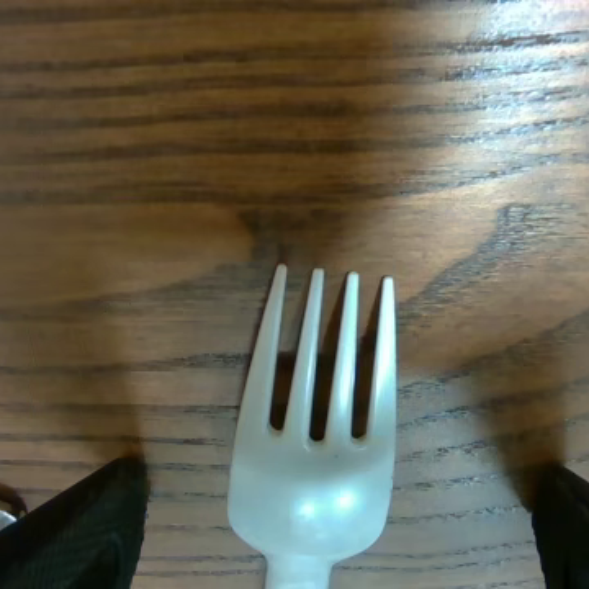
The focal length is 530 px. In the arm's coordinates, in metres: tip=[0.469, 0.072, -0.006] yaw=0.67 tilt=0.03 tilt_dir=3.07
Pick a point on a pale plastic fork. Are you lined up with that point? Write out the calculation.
Pale plastic fork: at (310, 493)
Spot straight below the gripper: (337, 484)
Offset right in the picture ≈ -0.004 m
Offset up in the picture ≈ 0.008 m
Picture right, in the arm's axes = (cos(yaw), sin(yaw)) = (cos(0.67), sin(0.67)) = (0.784, 0.621)
Picture up, in the arm's axes = (-sin(yaw), cos(yaw)) = (-0.621, 0.784)
Move = offset right × picture right + offset up × picture up = -0.004 × (0.784, 0.621) + 0.008 × (-0.621, 0.784) = (-0.008, 0.004) m
New position = tip + move = (0.469, 0.072) + (-0.008, 0.004) = (0.461, 0.076) m
Length of the move = √((-0.008)² + 0.004²) = 0.009 m
Lined up (within 0.02 m)? 0.009 < 0.02, so yes
